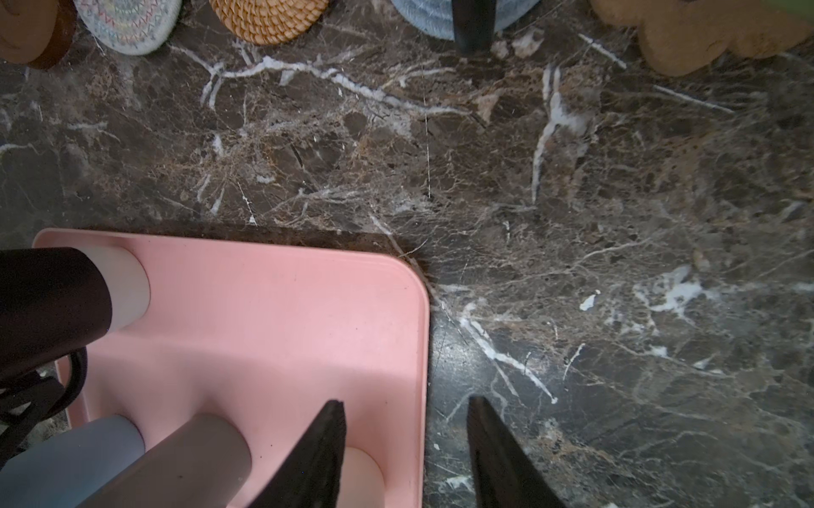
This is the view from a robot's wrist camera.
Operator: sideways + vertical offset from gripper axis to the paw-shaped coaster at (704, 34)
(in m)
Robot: 0.147 metres to the right, 0.114 metres up
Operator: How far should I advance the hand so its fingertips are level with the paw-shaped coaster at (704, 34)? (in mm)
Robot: 106 millimetres
